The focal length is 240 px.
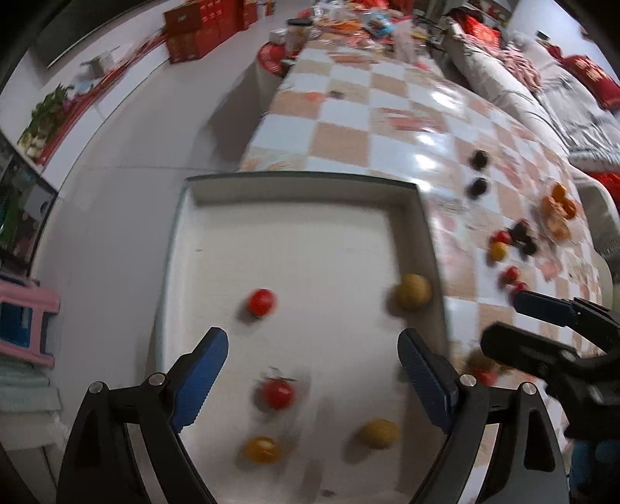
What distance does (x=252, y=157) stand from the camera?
225mm

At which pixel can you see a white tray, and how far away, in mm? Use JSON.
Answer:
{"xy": [295, 186], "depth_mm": 198}

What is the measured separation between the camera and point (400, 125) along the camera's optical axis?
0.267 metres

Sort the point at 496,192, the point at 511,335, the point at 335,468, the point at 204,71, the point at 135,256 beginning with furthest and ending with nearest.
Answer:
the point at 204,71, the point at 135,256, the point at 496,192, the point at 335,468, the point at 511,335

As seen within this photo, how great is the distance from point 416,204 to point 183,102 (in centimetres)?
148.0

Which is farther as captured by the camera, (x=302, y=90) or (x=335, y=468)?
(x=302, y=90)

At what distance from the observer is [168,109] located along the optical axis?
0.984 meters

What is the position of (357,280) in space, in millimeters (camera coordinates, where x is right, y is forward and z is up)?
(37, 193, -12)

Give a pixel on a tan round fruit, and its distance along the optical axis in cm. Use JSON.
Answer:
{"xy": [414, 291], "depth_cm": 17.2}

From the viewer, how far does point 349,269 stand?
196mm

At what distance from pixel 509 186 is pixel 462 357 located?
0.278m

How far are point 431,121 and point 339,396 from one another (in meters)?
0.374

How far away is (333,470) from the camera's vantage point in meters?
0.140

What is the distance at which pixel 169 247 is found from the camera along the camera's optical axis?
0.157 m

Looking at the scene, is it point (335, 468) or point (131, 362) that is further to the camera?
point (131, 362)

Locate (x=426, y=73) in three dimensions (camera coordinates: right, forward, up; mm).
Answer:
(231, 329, 392)

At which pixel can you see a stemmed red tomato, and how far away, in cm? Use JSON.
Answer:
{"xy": [277, 394], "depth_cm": 14.2}

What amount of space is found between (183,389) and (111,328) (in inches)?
37.45

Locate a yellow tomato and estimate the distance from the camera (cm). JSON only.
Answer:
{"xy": [262, 449], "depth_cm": 12.7}

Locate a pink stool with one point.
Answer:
[23,314]

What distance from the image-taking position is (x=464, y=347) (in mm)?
186

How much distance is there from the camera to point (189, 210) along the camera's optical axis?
18.7 cm
